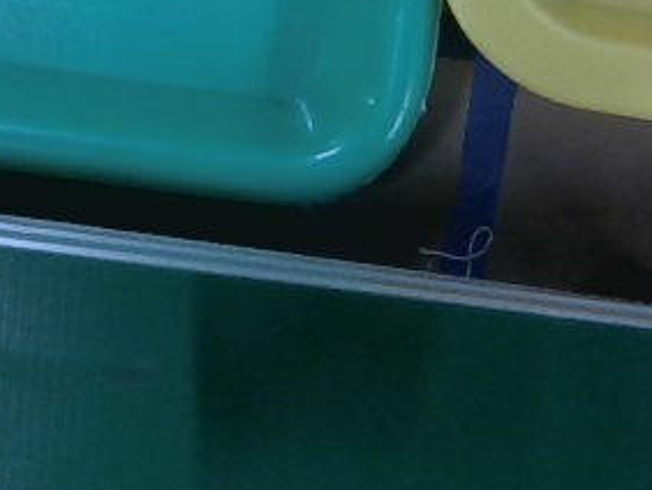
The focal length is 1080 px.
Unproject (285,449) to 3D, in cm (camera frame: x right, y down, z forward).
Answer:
(-0.7, 3.4, 18.3)

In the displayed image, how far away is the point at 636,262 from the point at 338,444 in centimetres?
10.2

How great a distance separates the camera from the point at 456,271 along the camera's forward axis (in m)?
0.250

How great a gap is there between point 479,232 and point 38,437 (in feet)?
0.372

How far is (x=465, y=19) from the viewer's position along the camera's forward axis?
212 mm

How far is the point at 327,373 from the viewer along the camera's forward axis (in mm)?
181

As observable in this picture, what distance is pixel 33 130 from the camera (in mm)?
217

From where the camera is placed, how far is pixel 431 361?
7.13 inches

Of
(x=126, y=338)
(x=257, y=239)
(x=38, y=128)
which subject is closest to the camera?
(x=126, y=338)

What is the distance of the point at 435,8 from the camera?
0.216 metres

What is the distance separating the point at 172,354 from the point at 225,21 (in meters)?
0.090

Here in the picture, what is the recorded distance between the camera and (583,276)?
0.252 metres

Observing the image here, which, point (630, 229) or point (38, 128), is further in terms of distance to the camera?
point (630, 229)

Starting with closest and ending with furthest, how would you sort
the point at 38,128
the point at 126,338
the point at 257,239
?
the point at 126,338 < the point at 38,128 < the point at 257,239

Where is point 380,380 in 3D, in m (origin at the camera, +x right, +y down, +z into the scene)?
(0.009, 0.022, 0.181)

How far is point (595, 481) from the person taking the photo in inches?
7.29

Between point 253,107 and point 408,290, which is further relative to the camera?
point 253,107

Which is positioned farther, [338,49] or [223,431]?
[338,49]

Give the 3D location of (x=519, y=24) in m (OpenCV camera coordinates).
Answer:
(0.038, -0.044, 0.212)

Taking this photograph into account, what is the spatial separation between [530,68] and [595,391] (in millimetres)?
67

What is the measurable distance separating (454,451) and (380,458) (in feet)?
0.040

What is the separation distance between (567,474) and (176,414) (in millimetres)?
66

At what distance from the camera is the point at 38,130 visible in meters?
0.217
